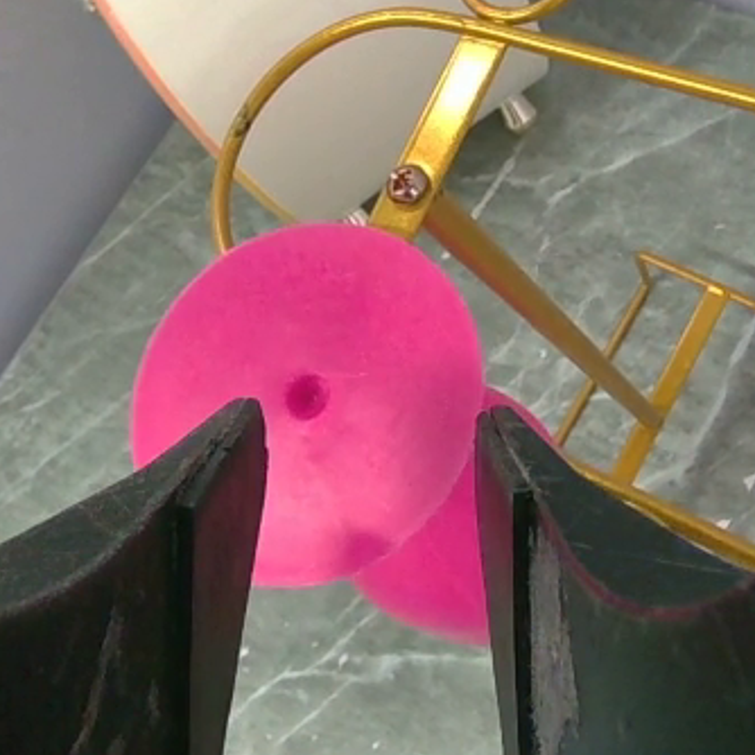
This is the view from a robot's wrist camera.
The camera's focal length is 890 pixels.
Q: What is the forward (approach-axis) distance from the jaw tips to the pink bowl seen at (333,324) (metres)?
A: ~0.033 metres
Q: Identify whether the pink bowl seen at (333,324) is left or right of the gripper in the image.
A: Left
